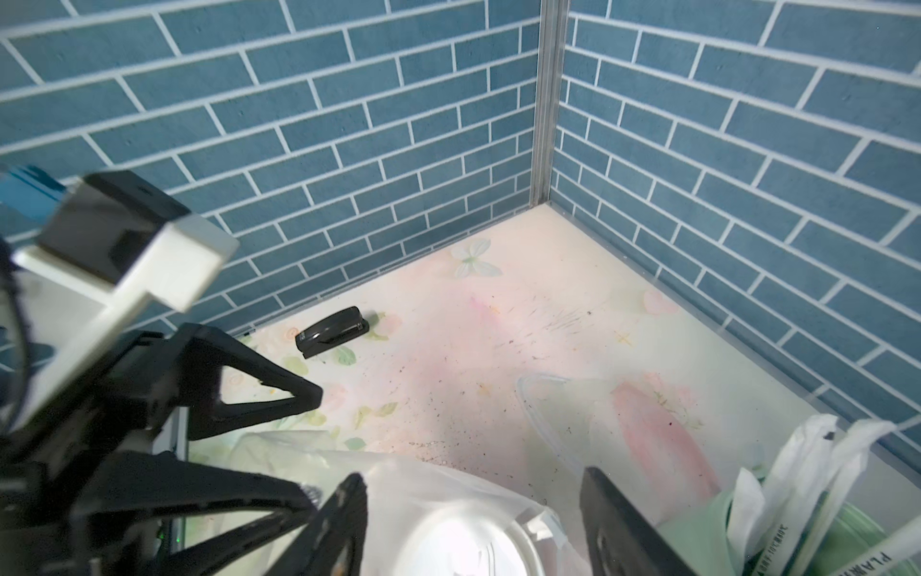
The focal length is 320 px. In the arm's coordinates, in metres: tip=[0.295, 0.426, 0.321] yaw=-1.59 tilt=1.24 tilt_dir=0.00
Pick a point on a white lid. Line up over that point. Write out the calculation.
White lid: pixel (463, 543)
Spot straight below the gripper: (479, 555)
Offset right in the picture ~ -0.008 m
Offset up in the picture ~ 0.005 m
Picture right, in the arm's axes = (cos(yaw), sin(yaw)) = (cos(-1.59), sin(-1.59)) = (-0.019, -1.000)
Picture up, in the arm's axes = (-sin(yaw), cos(yaw)) = (1.000, -0.019)
Move = offset right * picture right + offset up * picture up = -0.008 * (-0.019, -1.000) + 0.005 * (1.000, -0.019) = (0.005, 0.008) m
Target = tip + move = (0.295, 0.426) + (0.005, 0.008) = (0.300, 0.434) m
Length of the move = sqrt(0.005**2 + 0.008**2) = 0.009 m
Lined up to begin with (within 0.02 m)? 0.009 < 0.02, so yes
